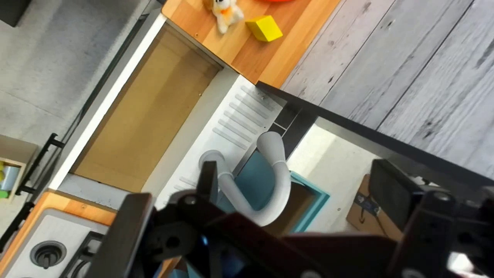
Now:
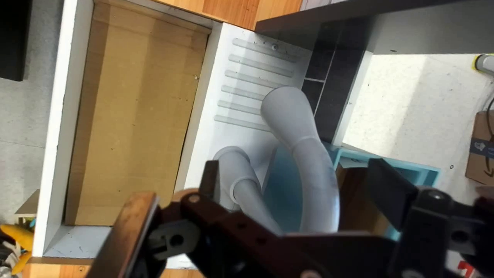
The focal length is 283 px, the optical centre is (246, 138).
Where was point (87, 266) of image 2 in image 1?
[89, 206]
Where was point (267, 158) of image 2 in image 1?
[236, 163]
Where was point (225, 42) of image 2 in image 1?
[237, 86]
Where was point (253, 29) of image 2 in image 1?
[255, 84]
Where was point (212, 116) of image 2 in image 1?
[212, 128]
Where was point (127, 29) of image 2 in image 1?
[170, 49]
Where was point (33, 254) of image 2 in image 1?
[49, 186]
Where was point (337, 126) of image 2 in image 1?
[288, 158]
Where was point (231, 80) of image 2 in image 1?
[231, 109]
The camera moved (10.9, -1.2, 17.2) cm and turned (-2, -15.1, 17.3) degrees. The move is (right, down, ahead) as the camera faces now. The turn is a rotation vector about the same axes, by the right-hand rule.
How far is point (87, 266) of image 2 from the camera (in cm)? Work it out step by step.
Match in image 1: (89, 206)
Lens distortion: small
Corrected for the turn = (89, 206) rotated by (2, 15.1, -17.3) degrees = (198, 219)
Disparity in x = 198 - 87 = 111 px
Pixels from centre = 198 - 246 = -48 px
Depth = (focal length * move right - pixels from centre * move ahead) / disparity = (283 * 10.9 - (-48) * 17.2) / 111 = (3084.7 - (-825.6)) / 111 = 3910.3 / 111 = 35.2 cm
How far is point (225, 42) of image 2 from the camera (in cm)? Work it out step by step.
Match in image 1: (237, 86)
Lens distortion: small
Corrected for the turn = (237, 86) rotated by (2, 15.1, -17.3) degrees = (295, 68)
Disparity in x = 295 - 225 = 70 px
Pixels from centre = 295 - 246 = 49 px
Depth = (focal length * move right - pixels from centre * move ahead) / disparity = (283 * 10.9 - 49 * 17.2) / 70 = (3084.7 - 842.8) / 70 = 2241.9 / 70 = 32.0 cm
